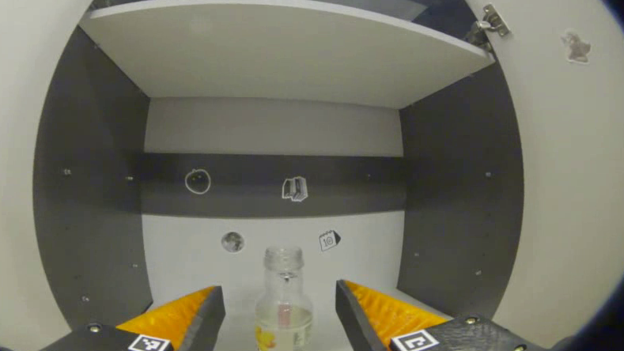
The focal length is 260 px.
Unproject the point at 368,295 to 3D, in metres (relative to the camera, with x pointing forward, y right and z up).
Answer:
(0.137, 0.037, -0.083)

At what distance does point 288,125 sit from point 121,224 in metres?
0.327

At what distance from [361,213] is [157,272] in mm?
391

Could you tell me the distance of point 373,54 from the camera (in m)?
0.281

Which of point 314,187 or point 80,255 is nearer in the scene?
point 80,255

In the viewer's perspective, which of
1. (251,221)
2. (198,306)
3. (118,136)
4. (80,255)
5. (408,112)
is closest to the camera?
(198,306)

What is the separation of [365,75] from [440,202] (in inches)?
10.51

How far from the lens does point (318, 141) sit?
442 mm

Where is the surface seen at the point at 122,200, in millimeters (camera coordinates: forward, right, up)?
(285, -265, -46)

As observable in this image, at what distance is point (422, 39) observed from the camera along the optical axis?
0.778 ft

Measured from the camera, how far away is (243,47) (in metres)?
0.252

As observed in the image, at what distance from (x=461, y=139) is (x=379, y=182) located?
7.28 inches

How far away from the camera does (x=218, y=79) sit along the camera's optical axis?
0.332 m

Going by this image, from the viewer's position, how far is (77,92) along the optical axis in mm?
154

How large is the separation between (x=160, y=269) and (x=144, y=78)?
1.183 feet

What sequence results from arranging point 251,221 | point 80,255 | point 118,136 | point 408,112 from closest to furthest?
point 80,255 < point 118,136 < point 251,221 < point 408,112

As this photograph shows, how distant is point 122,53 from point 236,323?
1.728 feet

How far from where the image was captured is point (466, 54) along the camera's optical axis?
257 millimetres

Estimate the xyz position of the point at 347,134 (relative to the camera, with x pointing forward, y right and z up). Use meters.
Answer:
(0.460, 0.067, 0.085)

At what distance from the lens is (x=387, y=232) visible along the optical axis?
48.4 cm

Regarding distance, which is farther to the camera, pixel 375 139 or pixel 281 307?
pixel 375 139

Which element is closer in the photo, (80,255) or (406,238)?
(80,255)

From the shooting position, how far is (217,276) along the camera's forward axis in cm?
38.2
